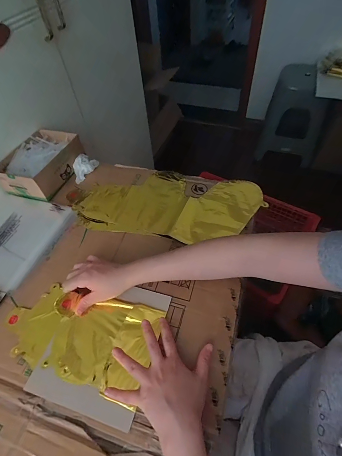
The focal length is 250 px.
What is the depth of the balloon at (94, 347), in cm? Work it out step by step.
Edge pixels: (8, 317), (150, 363)
Physical span ~ 24.1 cm
Span in pixels = sqrt((150 - 8)**2 + (363 - 317)**2) = 149 px
Depth = focal length * physical span / span in pixels = 250 * 24.1 / 149 = 40.4 cm
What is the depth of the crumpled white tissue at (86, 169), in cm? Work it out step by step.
Edge pixels: (75, 183), (97, 161)
Physical span ~ 7.9 cm
Span in pixels = sqrt((97 - 75)**2 + (183 - 161)**2) = 31 px
Depth = focal length * physical span / span in pixels = 250 * 7.9 / 31 = 63.7 cm
